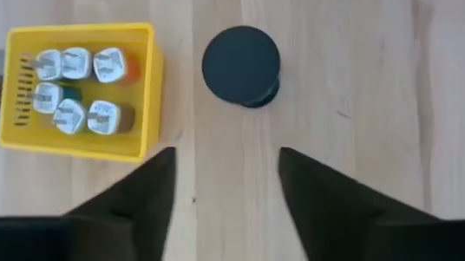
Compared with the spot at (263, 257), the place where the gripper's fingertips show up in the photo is higher.
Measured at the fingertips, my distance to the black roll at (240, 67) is 6.1 cm.
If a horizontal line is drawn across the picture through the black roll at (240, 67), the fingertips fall below it.
